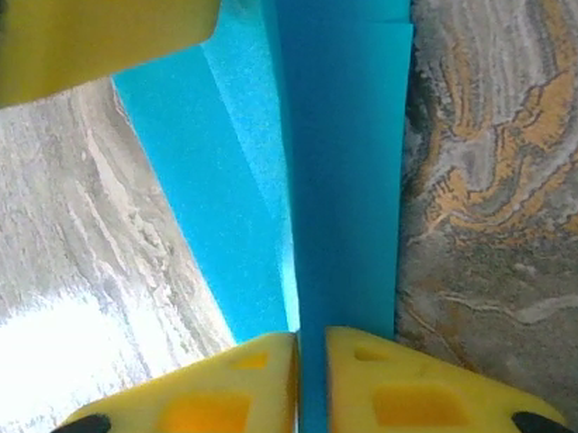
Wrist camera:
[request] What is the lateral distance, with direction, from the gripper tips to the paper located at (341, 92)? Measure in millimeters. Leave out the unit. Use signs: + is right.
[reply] 4
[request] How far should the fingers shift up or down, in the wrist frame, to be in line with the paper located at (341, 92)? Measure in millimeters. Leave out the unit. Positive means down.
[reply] -44
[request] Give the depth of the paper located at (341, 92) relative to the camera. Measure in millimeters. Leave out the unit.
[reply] 84
